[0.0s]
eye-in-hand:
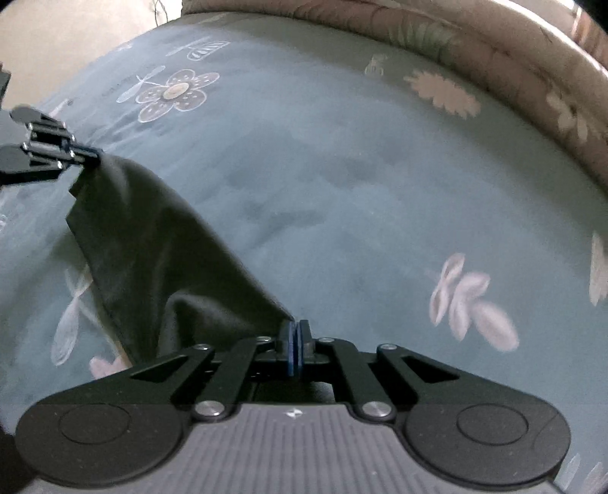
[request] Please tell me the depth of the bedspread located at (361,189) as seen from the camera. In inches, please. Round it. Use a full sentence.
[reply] The camera sees the bedspread located at (361,189) at a depth of 11 inches.
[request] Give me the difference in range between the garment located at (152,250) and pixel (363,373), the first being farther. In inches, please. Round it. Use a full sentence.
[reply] The difference in camera distance, the garment located at (152,250) minus pixel (363,373), is 5 inches.
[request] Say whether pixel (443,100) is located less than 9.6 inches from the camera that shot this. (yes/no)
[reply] no
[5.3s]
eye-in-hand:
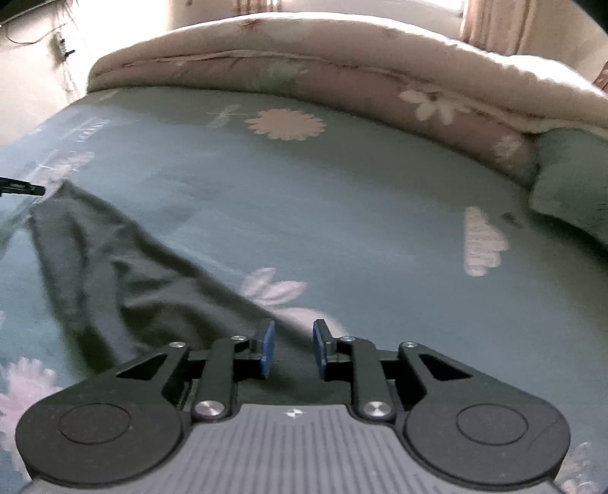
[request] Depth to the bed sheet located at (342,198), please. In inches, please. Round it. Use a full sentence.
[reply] From where the picture was taken, the bed sheet located at (342,198) is about 14 inches away.
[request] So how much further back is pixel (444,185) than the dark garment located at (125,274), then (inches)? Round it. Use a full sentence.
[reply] With the dark garment located at (125,274) set to zero depth, pixel (444,185) sits at 5 inches.
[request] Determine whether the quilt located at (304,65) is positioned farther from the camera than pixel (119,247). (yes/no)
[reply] yes
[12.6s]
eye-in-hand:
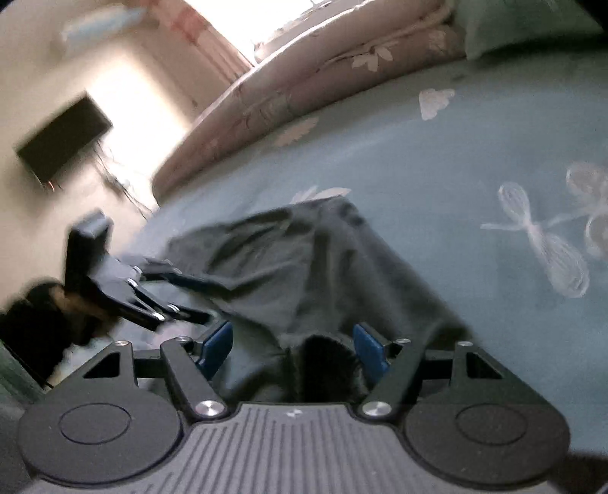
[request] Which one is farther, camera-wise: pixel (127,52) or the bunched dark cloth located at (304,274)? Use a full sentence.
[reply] In terms of distance to the camera, between pixel (127,52) and the bunched dark cloth located at (304,274) the larger belongs to pixel (127,52).
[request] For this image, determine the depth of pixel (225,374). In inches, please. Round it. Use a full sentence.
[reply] Pixel (225,374) lies at roughly 10 inches from the camera.
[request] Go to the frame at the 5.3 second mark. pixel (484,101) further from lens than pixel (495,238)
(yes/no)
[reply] yes
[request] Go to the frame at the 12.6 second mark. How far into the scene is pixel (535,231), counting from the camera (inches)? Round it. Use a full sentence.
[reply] The depth of pixel (535,231) is 6 inches.
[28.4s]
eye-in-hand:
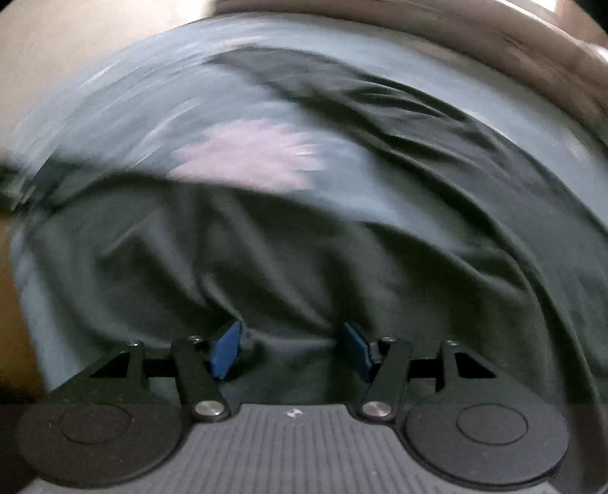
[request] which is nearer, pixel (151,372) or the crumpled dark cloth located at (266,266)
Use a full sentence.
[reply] From the camera's viewpoint, the closer of pixel (151,372) and the crumpled dark cloth located at (266,266) is pixel (151,372).
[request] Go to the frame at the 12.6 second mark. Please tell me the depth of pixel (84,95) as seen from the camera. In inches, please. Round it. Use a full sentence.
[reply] The z-distance from the camera to pixel (84,95) is 53 inches.
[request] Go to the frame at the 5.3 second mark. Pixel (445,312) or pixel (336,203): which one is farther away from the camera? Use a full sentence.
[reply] Of pixel (445,312) and pixel (336,203), the one with the larger depth is pixel (336,203).
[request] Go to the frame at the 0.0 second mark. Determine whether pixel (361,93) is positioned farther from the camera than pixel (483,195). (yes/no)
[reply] yes
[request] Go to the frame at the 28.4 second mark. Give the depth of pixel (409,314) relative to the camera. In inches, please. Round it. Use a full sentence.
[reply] The distance from the camera to pixel (409,314) comes out to 7 inches.
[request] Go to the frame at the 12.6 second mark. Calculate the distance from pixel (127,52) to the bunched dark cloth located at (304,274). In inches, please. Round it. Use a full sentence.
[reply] The segment joining pixel (127,52) and the bunched dark cloth located at (304,274) has a length of 106 inches.
